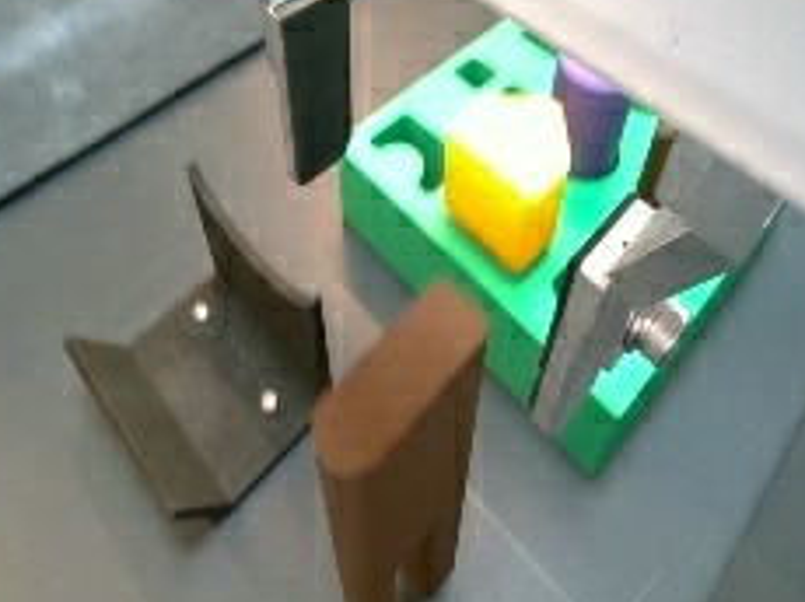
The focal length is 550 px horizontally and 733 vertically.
The yellow block at [505, 155] is approximately 6.8 centimeters in width.
Going straight from the dark bracket at [215, 393] to the green board at [390, 173] covers 15.5 centimeters.
Between the dark bracket at [215, 393] and the yellow block at [505, 155], the lens is nearest to the yellow block.
